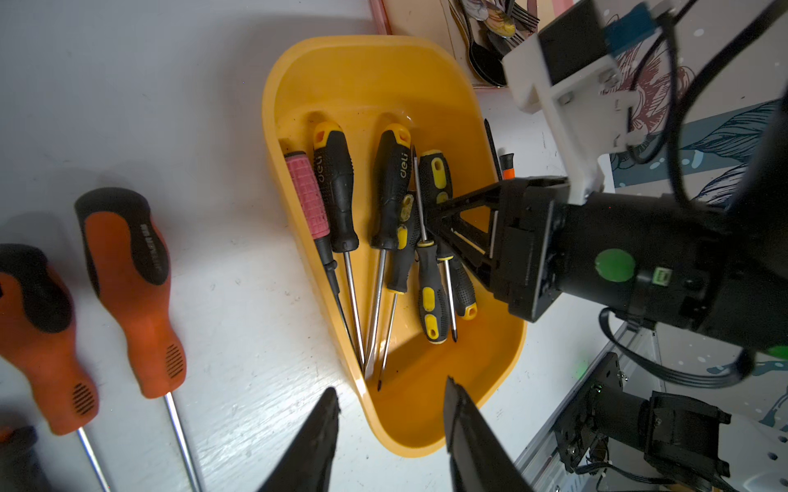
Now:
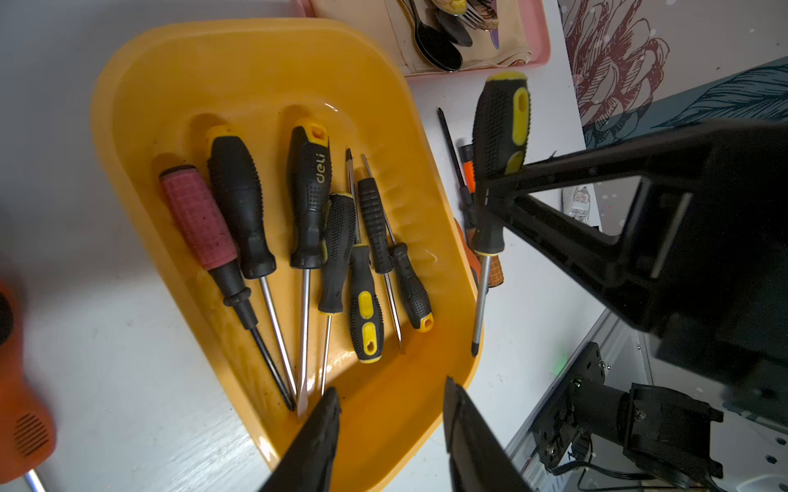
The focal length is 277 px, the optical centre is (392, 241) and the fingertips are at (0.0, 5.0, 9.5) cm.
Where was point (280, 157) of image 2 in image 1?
[372, 152]
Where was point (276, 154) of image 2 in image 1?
[369, 150]
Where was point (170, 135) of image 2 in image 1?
[288, 124]
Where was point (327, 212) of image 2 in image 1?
[403, 204]
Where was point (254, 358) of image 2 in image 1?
[338, 320]
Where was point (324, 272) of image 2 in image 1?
[395, 258]
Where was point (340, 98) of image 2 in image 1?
[416, 107]
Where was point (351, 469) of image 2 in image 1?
[411, 428]
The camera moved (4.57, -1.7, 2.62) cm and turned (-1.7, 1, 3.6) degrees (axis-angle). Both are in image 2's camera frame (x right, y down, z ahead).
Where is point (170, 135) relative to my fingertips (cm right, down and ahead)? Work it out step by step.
In image 1: (288, 124)
Lens distortion: small
With the camera's turn undone = (288, 124) rotated by (1.7, -1, -3.6) degrees = (274, 120)
Disparity in x = 274 - 170 = 104 px
Pixels from centre = 274 - 392 = -118 px
Depth = (focal length * move right - pixels from centre * move ahead) / disparity = (277 * 4.57 - (-118) * 2.62) / 104 = (1265.89 - (-309.16)) / 104 = 1575.05 / 104 = 15.1 cm
Right of the camera ~ -12.1 cm
Down from the camera ~ -5.5 cm
Offset = (right, down, depth) - fingertips = (-12.1, -5.5, 15.1) - (0.0, 5.0, 9.5) = (-12.1, -10.5, 5.6) cm
Between the fingers? no
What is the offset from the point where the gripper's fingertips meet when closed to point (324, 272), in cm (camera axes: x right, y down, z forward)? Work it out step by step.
In image 1: (395, 258)
Lens distortion: small
With the camera's turn undone = (395, 258) rotated by (1.7, -1, -3.6) degrees = (391, 250)
Disparity in x = 391 - 324 = 67 px
Pixels from centre = 391 - 392 = -1 px
Depth = (focal length * move right - pixels from centre * move ahead) / disparity = (277 * 4.57 - (-1) * 2.62) / 67 = (1265.89 - (-2.62)) / 67 = 1268.51 / 67 = 18.9 cm
Right of the camera = (x - centre x) * depth / focal length = (324 - 392) * 18.9 / 277 = -4.6 cm
Down from the camera = (y - centre y) * depth / focal length = (272 - 241) * 18.9 / 277 = 2.1 cm
Offset = (right, down, depth) - fingertips = (-4.6, 2.1, 18.9) - (0.0, 5.0, 9.5) = (-4.6, -2.9, 9.4) cm
Between the fingers? no
